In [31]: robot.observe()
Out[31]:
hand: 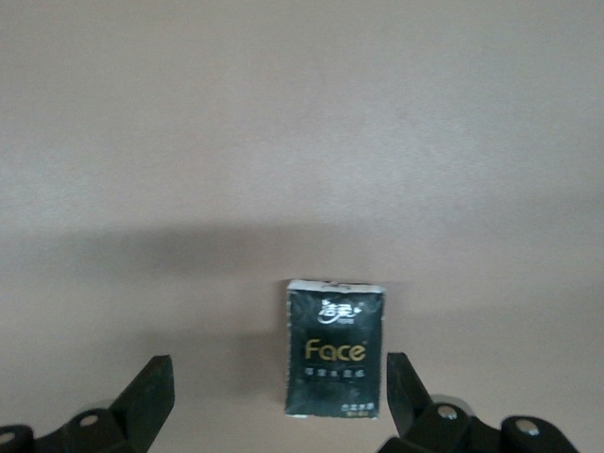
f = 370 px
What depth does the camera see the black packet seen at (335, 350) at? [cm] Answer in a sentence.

The z-distance from the camera to the black packet seen at (335, 350) is 19.5 centimetres.

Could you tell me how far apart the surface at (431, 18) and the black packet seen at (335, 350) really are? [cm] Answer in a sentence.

distance from the surface at (431, 18) to the black packet seen at (335, 350) is roughly 19.5 centimetres

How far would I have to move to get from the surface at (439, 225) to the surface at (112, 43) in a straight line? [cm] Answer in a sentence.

The distance of the surface at (439, 225) from the surface at (112, 43) is about 21.6 centimetres.

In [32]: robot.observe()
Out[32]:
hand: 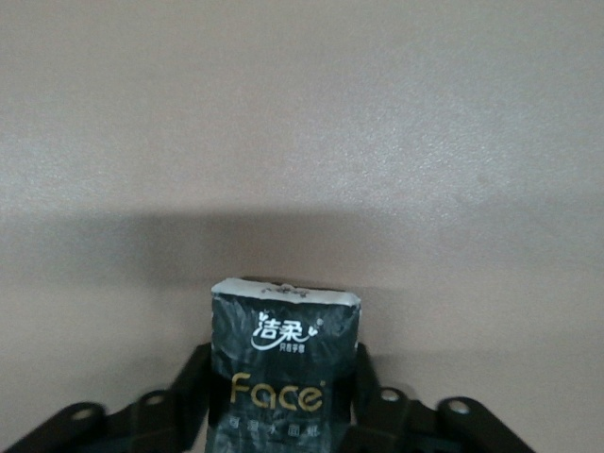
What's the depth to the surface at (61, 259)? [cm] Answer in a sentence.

In this image, the depth of the surface at (61, 259) is roughly 14.9 centimetres.

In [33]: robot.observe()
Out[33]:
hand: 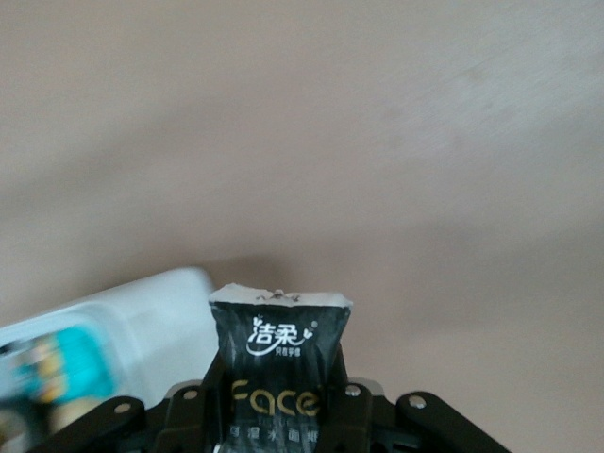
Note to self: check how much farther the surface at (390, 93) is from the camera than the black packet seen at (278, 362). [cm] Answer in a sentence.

The depth gap between the black packet seen at (278, 362) and the farther surface at (390, 93) is 13.3 centimetres.

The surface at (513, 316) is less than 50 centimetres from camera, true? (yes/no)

yes

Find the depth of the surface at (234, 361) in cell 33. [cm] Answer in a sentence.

Seen from the camera, the surface at (234, 361) in cell 33 lies at a depth of 12.7 centimetres.

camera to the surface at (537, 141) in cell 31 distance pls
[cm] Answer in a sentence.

Along the camera's viewing axis, the surface at (537, 141) in cell 31 is 21.3 centimetres out.

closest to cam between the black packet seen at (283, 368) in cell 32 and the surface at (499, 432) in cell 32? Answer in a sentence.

For the black packet seen at (283, 368) in cell 32 versus the surface at (499, 432) in cell 32, closer to the camera is the surface at (499, 432) in cell 32.

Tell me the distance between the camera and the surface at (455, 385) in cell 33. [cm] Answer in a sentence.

The camera depth at the surface at (455, 385) in cell 33 is 27.2 centimetres.

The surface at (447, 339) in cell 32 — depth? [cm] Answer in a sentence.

The camera sees the surface at (447, 339) in cell 32 at a depth of 14.5 centimetres.

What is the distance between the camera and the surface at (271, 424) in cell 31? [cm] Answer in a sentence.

The estimated depth of the surface at (271, 424) in cell 31 from the camera is 22.3 centimetres.

